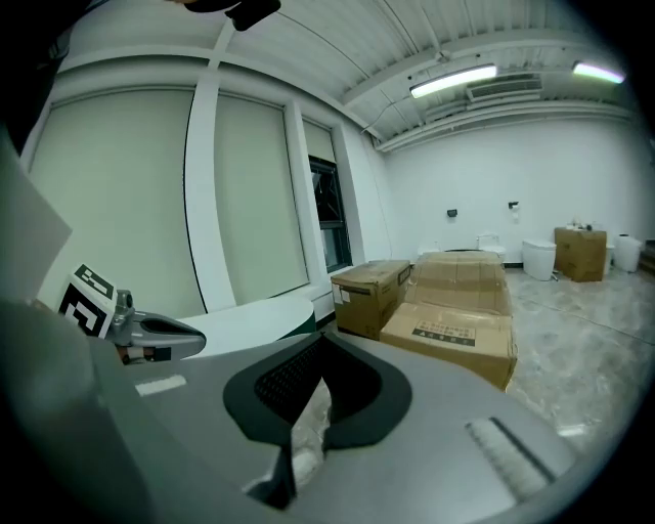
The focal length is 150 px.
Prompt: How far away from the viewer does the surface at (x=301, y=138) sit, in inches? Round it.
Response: approx. 52 in

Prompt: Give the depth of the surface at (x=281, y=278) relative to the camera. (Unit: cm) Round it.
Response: approx. 138 cm

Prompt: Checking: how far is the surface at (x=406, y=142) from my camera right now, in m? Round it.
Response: approx. 2.25 m

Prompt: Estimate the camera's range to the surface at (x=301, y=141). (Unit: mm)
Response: approx. 1325 mm

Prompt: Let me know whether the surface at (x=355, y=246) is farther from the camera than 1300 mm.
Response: yes

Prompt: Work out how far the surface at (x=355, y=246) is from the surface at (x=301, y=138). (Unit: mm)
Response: approx. 1428 mm

